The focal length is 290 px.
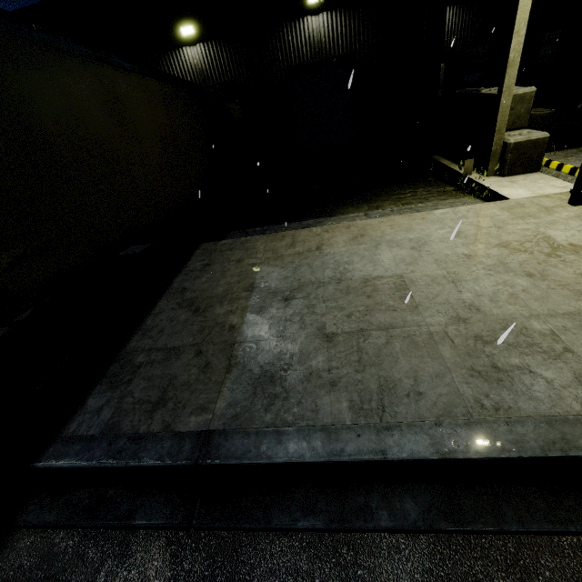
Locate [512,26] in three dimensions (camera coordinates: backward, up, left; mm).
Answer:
(-6691, 6075, -5092)

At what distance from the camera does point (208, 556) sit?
2.32 metres

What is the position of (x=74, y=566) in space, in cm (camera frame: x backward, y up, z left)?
(-242, -229, 180)

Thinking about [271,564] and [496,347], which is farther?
[496,347]

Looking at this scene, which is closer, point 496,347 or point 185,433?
point 185,433

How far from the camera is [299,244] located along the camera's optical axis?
628 centimetres

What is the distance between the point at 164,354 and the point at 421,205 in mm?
7936

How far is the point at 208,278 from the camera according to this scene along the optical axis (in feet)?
18.6

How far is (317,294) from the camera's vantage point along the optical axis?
4.60 m

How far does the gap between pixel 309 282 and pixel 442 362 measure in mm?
2408

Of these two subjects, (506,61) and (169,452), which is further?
(506,61)

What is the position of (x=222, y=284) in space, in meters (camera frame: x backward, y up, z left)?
(-5.41, 0.13, 1.28)

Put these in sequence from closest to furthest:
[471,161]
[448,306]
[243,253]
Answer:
[448,306] → [243,253] → [471,161]

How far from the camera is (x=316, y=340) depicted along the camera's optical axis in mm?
3750

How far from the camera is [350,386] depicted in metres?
3.09

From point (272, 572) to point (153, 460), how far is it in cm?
140

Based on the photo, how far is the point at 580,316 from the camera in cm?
333

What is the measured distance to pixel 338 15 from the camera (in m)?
11.1

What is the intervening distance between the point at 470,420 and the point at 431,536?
955mm

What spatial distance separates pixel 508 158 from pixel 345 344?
795 centimetres

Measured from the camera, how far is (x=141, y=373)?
381 cm

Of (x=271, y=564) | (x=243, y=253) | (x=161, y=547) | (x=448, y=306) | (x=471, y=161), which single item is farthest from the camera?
(x=471, y=161)

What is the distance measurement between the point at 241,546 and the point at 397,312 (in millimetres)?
3004
